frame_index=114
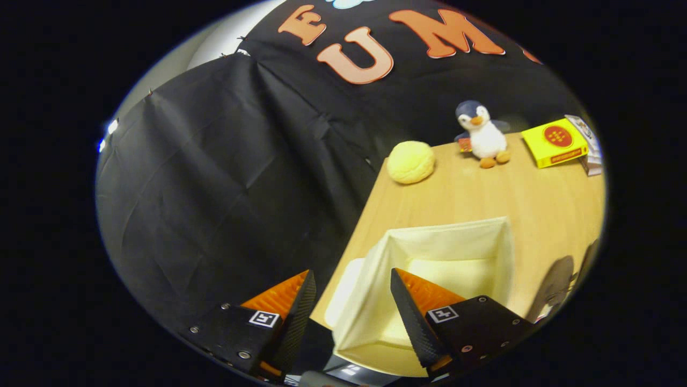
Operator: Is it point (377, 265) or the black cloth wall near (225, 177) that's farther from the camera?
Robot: black cloth wall near (225, 177)
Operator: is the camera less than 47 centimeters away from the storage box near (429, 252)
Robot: Yes.
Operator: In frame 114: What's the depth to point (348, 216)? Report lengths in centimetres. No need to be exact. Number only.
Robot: 110
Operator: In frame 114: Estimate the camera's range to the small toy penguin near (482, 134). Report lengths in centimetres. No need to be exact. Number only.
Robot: 36
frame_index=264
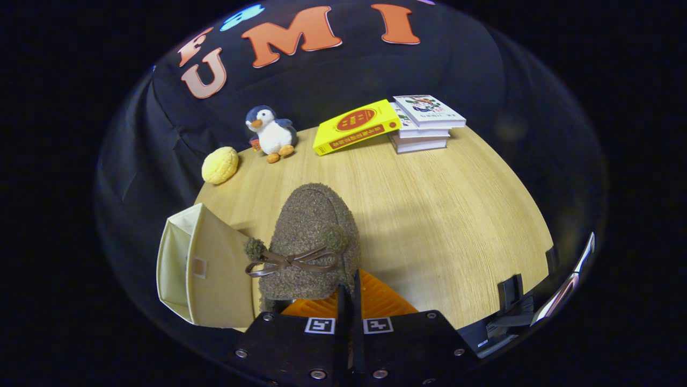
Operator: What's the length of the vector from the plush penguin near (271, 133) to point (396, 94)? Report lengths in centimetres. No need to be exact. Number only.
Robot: 49
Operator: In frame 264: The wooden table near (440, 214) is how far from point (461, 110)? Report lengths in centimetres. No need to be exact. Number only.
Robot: 62
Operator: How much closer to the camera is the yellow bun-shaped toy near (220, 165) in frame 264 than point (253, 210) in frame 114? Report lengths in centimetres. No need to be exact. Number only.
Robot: 20
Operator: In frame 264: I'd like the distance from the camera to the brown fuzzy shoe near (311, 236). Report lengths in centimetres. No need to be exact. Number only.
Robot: 13
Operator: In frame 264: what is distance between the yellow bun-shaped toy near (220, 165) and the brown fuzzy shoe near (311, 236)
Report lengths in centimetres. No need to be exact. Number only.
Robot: 60
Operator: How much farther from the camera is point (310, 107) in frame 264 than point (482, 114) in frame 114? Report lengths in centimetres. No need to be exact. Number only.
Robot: 30
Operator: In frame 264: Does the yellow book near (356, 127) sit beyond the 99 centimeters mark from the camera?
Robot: No.
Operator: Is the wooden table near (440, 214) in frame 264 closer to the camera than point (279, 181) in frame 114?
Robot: Yes.
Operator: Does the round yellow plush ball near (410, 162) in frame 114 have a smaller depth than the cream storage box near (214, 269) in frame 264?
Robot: No.
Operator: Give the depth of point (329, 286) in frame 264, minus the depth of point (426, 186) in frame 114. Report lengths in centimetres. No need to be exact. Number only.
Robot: -41
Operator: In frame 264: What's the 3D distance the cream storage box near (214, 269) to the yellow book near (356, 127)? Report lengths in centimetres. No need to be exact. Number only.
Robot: 50
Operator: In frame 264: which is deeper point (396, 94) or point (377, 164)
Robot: point (396, 94)
